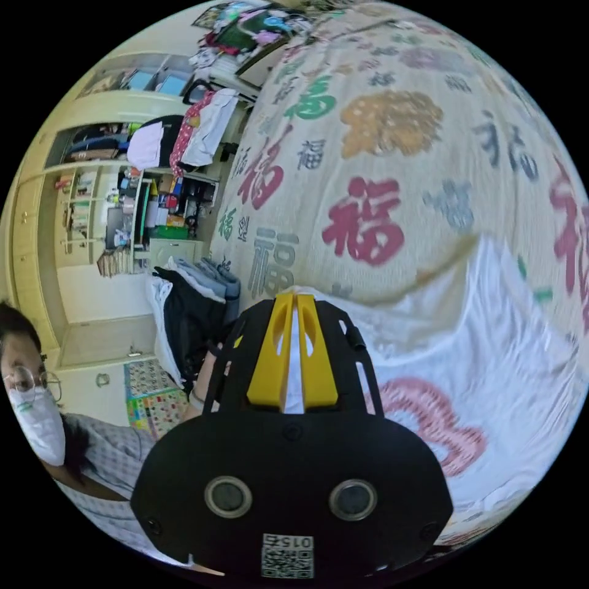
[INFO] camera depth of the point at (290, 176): 11.2 inches
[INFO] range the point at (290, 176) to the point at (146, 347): 96.7 inches
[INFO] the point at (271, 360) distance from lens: 2.9 inches
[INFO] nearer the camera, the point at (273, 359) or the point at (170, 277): the point at (273, 359)
